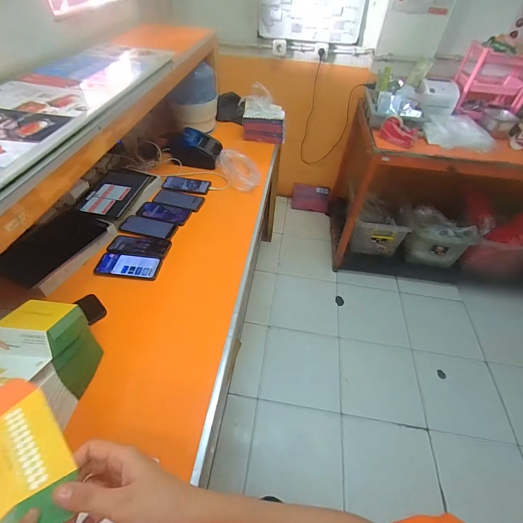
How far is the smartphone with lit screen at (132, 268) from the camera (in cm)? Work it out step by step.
Edges: (97, 262), (159, 269)
Physical size across the line of sight: about 17.3 cm
Size in pixels = sqrt((159 - 97)^2 + (269 - 262)^2) = 62 px
Focal length: about 300 px
Distance from the camera = focal length * physical size / size in pixels = 300 * 17.3 / 62 = 83.7 cm
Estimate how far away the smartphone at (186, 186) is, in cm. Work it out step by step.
Edges: (163, 182), (209, 188)
Physical size across the line of sight: about 17.3 cm
Size in pixels = sqrt((209 - 163)^2 + (188 - 182)^2) = 46 px
Distance from the camera = focal length * physical size / size in pixels = 300 * 17.3 / 46 = 112.8 cm
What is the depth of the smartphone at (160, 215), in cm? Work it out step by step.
Edges: (139, 208), (188, 219)
Physical size across the line of sight: about 16.7 cm
Size in pixels = sqrt((188 - 139)^2 + (219 - 208)^2) = 50 px
Distance from the camera = focal length * physical size / size in pixels = 300 * 16.7 / 50 = 100.2 cm
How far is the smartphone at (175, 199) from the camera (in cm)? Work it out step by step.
Edges: (157, 194), (202, 205)
Physical size across the line of sight: about 16.2 cm
Size in pixels = sqrt((202 - 157)^2 + (205 - 194)^2) = 46 px
Distance from the camera = focal length * physical size / size in pixels = 300 * 16.2 / 46 = 105.7 cm
